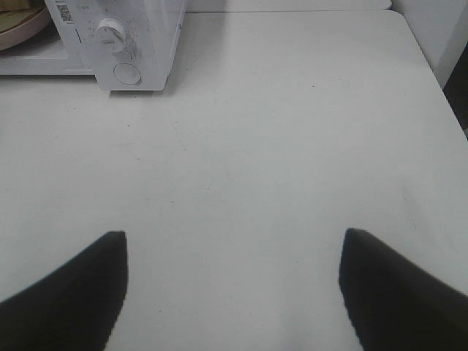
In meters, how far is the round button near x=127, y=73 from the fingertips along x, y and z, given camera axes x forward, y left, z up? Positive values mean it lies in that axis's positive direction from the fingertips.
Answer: (0.383, 0.146, 0.152)
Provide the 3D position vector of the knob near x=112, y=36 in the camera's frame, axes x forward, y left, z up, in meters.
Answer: (0.441, 0.145, 0.150)
